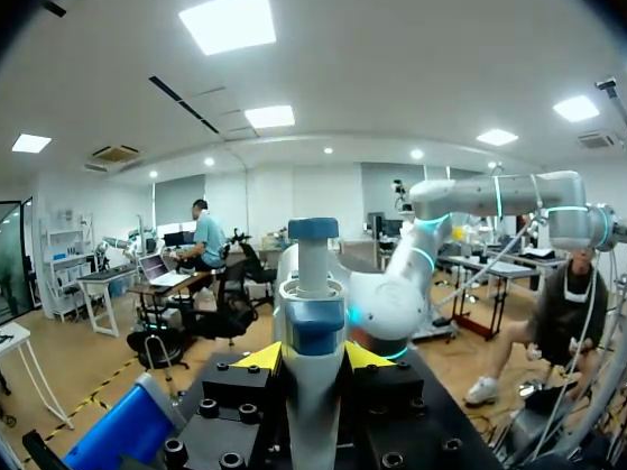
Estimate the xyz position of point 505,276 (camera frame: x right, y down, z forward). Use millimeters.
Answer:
(1678, 320, 1561)

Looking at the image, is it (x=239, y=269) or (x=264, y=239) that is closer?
(x=239, y=269)

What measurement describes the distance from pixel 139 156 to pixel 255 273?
309.6cm

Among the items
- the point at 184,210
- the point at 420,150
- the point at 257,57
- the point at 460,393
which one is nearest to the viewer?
the point at 460,393

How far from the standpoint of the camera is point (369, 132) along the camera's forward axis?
144.02 inches

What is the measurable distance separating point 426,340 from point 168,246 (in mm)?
5802

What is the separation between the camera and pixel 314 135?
3.633 metres

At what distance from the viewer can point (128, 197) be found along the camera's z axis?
442.2 centimetres

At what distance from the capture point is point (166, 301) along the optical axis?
2.537 metres

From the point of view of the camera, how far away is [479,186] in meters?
0.458

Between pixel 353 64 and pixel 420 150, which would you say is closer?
pixel 353 64

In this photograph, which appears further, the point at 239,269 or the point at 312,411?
the point at 239,269

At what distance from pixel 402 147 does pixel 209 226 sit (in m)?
3.688

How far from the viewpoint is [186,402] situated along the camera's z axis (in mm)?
429

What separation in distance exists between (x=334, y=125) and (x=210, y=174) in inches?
133.38

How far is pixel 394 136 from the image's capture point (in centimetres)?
365.4

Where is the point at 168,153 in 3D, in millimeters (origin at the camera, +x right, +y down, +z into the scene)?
(-2570, -1525, 3529)

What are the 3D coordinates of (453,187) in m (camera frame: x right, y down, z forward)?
(0.336, -0.119, 0.496)

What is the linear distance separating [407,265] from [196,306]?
2.632 metres

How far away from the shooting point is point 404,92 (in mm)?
2241

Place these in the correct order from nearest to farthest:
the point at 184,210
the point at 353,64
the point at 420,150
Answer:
the point at 353,64 → the point at 420,150 → the point at 184,210

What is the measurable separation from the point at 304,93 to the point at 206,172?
3613 millimetres

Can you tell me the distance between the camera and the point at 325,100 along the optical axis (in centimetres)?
255.2
